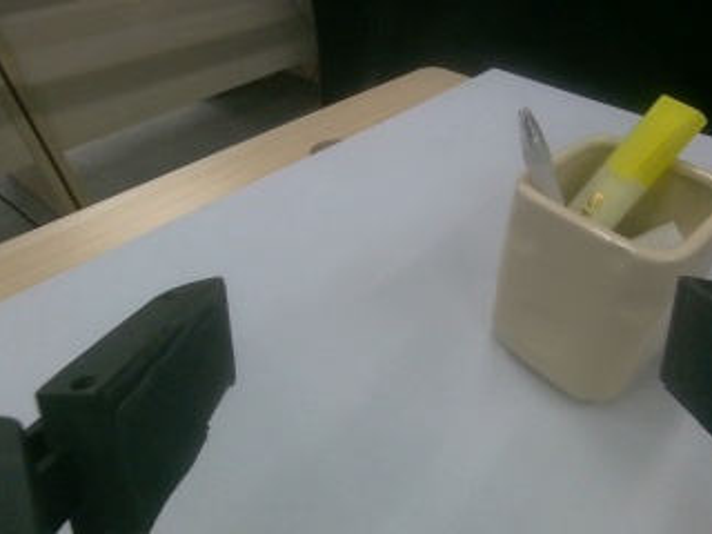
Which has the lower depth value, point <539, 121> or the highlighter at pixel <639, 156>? highlighter at pixel <639, 156>
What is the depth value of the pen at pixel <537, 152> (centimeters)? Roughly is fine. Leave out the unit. 20
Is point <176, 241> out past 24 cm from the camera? yes
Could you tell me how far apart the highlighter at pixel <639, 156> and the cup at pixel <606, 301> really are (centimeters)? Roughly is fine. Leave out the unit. 7
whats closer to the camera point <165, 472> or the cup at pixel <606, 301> point <165, 472>
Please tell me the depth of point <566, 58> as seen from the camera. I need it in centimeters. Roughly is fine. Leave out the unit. 87
